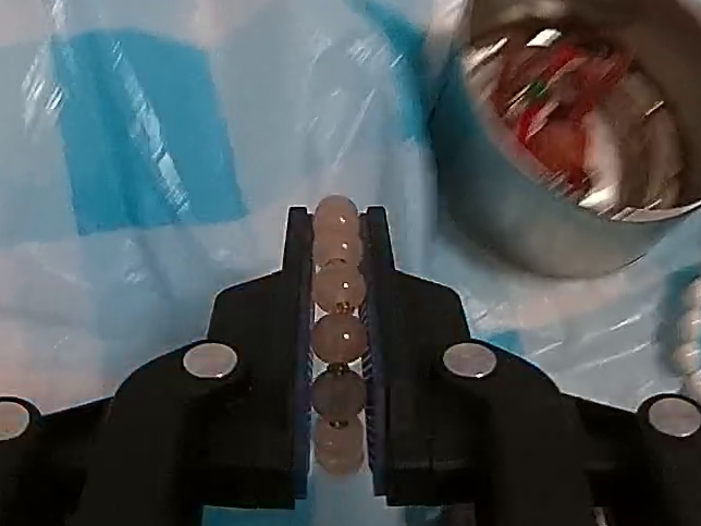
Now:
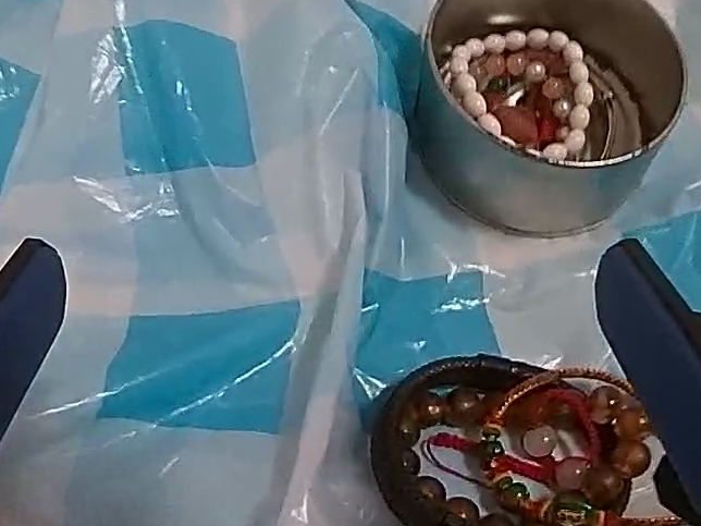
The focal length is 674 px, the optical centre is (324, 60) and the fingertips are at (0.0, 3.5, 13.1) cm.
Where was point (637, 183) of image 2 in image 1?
[686, 221]
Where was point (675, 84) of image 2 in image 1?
out of view
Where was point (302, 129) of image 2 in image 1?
[305, 169]
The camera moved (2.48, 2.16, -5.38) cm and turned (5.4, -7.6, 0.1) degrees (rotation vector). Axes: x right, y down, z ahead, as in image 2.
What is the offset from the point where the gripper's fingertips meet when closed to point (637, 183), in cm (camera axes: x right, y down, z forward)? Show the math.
In image 1: (686, 221)
Lens distortion: too large to triangulate
Depth by eye ≈ 20.9 cm
Right of the camera ≈ 10.6 cm
Down from the camera ≈ 4.2 cm
From the fingertips = (right, down, depth) - fingertips = (10.6, 4.2, 20.9) - (0.0, 3.5, 13.1) = (10.6, 0.7, 7.8) cm
Is that point where the fingertips would close? no
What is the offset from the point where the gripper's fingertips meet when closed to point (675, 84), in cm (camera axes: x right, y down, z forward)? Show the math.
In image 1: out of view, so can't triangulate
Depth by eye ≈ 21.4 cm
Right of the camera ≈ 12.3 cm
Down from the camera ≈ 0.8 cm
From the fingertips = (right, down, depth) - fingertips = (12.3, 0.8, 21.4) - (0.0, 3.5, 13.1) = (12.3, -2.7, 8.3) cm
Is that point where the fingertips would close? no
